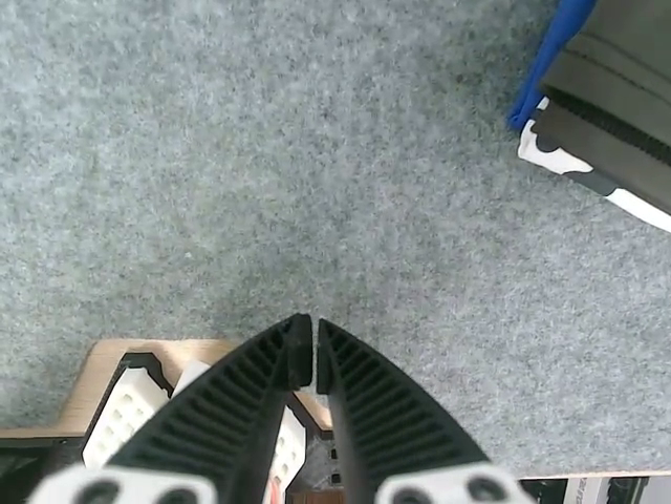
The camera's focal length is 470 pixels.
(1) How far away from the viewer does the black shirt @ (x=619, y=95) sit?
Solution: I'd estimate 153 millimeters.
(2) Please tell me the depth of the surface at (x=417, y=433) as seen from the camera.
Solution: The surface at (x=417, y=433) sits about 90 millimeters away.
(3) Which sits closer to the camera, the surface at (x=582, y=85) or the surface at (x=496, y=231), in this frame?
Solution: the surface at (x=582, y=85)
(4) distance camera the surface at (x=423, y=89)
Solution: I'd say 195 millimeters.
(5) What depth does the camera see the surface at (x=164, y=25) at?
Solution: It's roughly 185 millimeters from the lens.
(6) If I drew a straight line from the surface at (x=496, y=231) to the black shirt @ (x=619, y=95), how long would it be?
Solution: About 79 millimeters apart.
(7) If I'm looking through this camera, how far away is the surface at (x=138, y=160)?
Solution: Looks like 202 millimeters.
